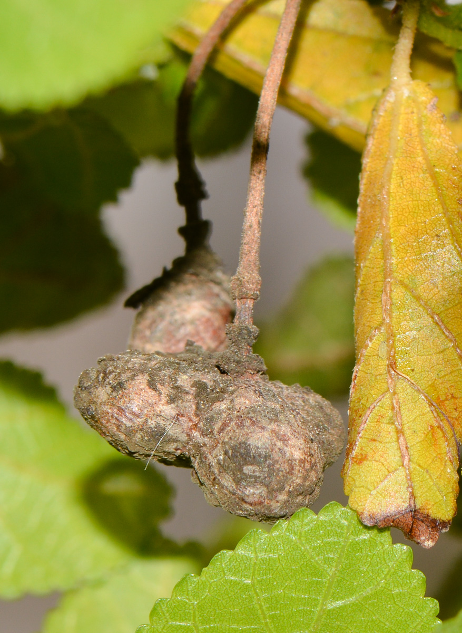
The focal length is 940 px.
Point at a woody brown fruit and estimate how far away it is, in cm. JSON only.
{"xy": [217, 424], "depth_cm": 6.7}
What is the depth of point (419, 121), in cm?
7.6
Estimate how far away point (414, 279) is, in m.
0.072
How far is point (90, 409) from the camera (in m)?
0.069
